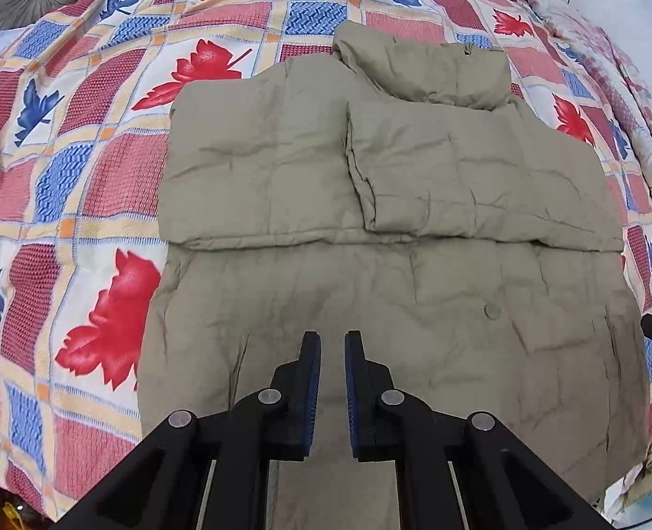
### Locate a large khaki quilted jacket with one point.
(378, 226)

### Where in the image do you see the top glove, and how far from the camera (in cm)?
no top glove visible

